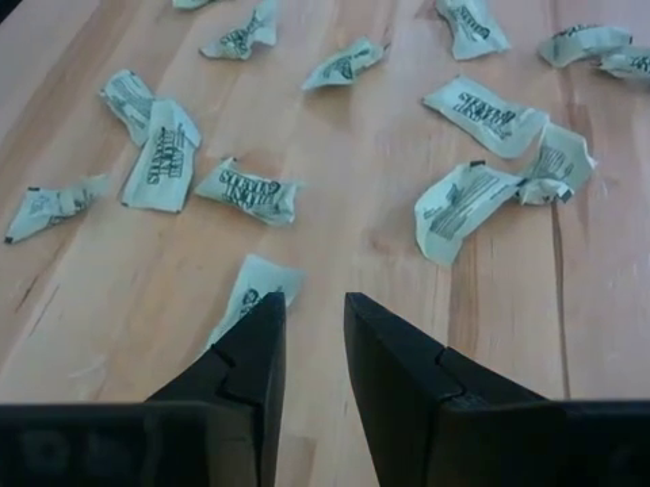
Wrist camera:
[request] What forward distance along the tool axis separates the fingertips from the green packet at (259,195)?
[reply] Roughly 4.2 in ahead of the tips.
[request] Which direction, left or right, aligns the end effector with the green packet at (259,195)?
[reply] For the green packet at (259,195), it's left.
